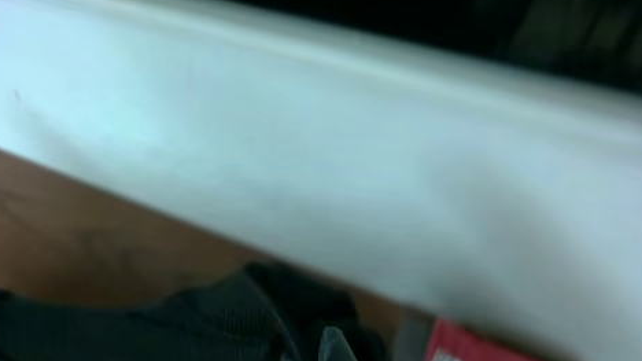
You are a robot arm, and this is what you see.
What is the distance between the camera and point (158, 126)? Measure in centimeters. Format: JSON
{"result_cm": 63.8}
What is the distance between the camera and point (179, 254)? Measure in centimeters. Format: JSON
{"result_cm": 72.6}
What is the distance between the camera and point (543, 346)? Measure in centimeters. Format: JSON
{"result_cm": 62.8}
What is the distance between the camera and point (386, 100)? Measure in centimeters. Format: JSON
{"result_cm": 47.7}
What is the distance between the camera and point (376, 121)? Measure in centimeters. Format: JSON
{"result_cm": 49.7}
